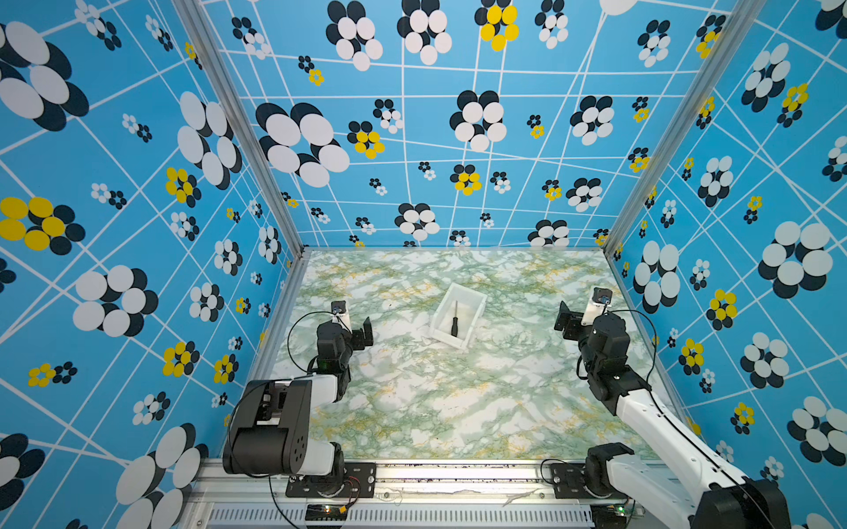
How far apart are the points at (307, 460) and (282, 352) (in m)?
0.486
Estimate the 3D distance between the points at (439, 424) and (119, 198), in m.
0.809
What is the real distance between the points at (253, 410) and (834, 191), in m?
1.007
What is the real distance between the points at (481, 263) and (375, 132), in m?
0.560
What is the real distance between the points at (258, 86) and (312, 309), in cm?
63.8
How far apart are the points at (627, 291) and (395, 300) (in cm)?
81.4
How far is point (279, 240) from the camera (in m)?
1.139
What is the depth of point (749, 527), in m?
0.421
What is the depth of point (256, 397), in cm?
47.6
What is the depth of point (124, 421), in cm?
59.8
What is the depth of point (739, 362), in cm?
73.5
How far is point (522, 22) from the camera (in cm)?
74.3
